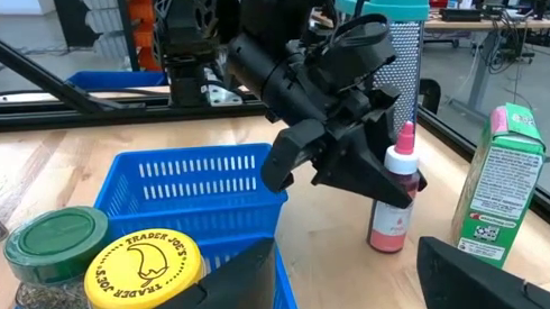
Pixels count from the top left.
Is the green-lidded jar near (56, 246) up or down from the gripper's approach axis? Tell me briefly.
It's down in the gripper's frame.

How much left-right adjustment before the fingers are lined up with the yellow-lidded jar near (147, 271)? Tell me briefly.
Looks like 82 millimeters left.

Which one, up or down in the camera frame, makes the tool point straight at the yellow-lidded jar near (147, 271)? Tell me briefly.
Move the hand down.

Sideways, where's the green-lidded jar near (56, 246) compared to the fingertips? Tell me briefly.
Looks like 130 millimeters left.

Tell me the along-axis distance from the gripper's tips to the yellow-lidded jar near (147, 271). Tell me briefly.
40 millimeters more.

